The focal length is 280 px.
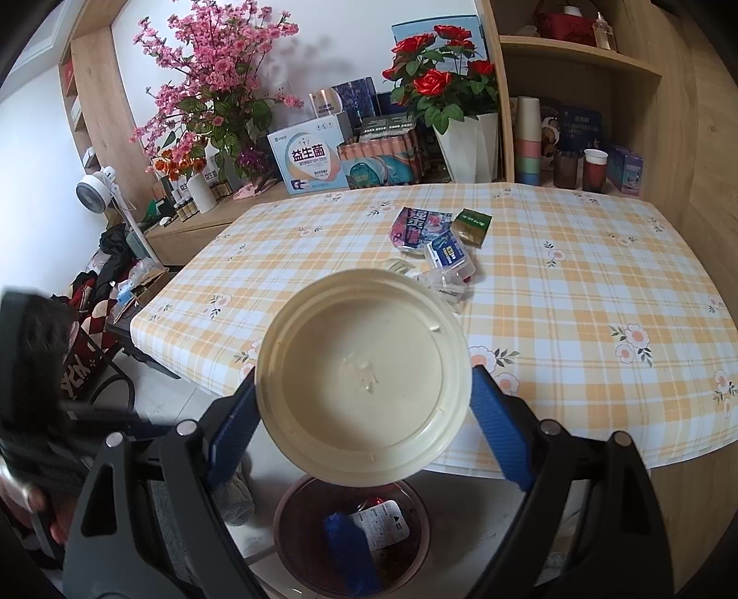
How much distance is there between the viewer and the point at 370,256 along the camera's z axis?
1.502 feet

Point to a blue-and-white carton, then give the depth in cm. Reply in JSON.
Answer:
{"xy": [449, 259], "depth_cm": 34.6}

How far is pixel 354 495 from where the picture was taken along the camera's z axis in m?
0.527

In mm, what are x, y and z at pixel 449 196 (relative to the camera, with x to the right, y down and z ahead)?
(173, -215, 573)

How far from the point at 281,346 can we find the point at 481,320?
260 millimetres

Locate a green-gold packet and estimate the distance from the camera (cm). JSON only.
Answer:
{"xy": [471, 225], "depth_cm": 44.0}

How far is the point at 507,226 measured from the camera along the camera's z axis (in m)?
0.441

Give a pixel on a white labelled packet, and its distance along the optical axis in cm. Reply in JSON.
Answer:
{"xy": [383, 524], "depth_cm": 46.2}

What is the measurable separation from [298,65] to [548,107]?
0.912 m

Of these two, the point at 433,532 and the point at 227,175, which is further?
the point at 227,175

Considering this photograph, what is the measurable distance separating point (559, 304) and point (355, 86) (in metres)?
0.818

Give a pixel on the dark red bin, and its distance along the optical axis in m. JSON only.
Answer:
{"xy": [294, 520], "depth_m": 0.387}

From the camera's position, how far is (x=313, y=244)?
0.538m

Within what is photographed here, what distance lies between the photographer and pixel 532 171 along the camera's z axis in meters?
0.559

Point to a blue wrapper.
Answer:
(346,548)

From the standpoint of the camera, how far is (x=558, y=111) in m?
0.540

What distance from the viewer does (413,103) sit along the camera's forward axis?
1.837 feet

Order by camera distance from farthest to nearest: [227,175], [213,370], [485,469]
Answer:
[227,175]
[213,370]
[485,469]

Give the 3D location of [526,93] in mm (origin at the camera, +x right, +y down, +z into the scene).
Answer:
(496, -638, 619)

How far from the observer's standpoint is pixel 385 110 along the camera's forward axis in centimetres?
78.1

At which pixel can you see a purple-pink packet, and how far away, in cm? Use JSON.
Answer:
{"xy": [415, 225], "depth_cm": 45.3}

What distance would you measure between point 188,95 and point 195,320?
37.45 inches

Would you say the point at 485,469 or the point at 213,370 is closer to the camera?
the point at 485,469
